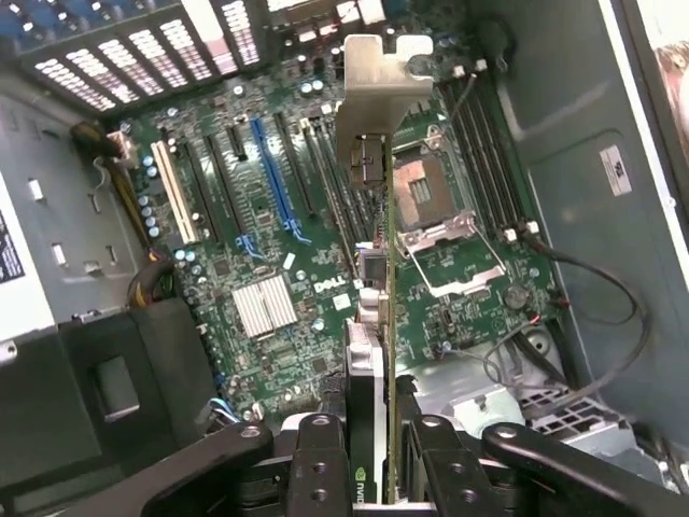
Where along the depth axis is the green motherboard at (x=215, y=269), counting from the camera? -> 35.7 centimetres
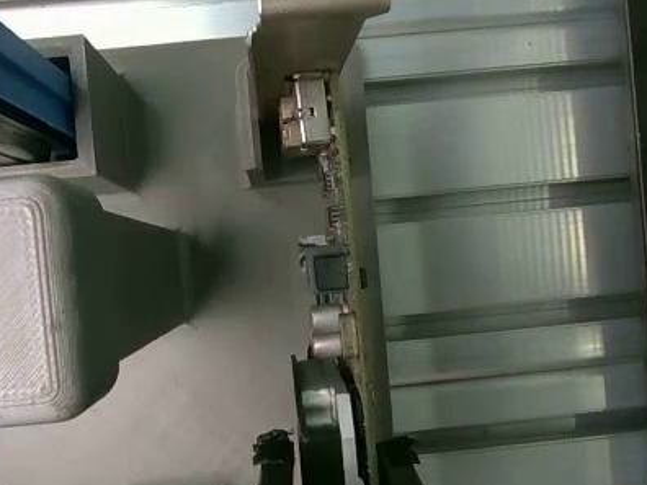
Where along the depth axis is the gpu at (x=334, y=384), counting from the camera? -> 13.9 centimetres
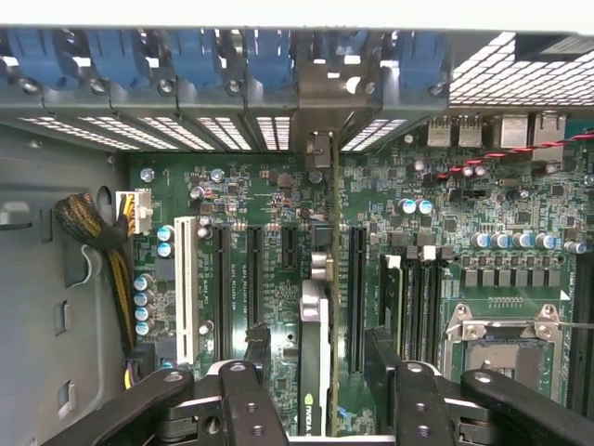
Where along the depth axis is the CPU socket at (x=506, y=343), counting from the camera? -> 22.7 centimetres
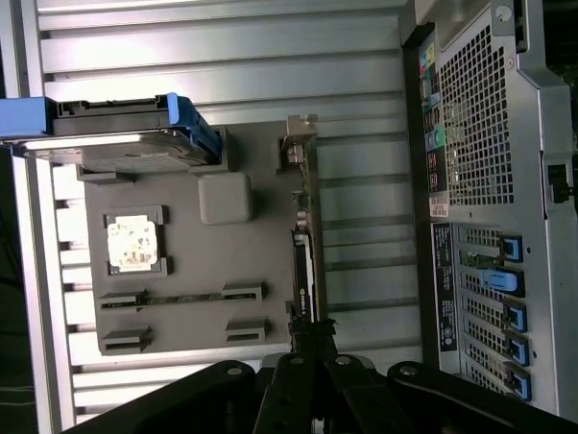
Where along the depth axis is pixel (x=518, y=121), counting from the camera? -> 20.7 centimetres
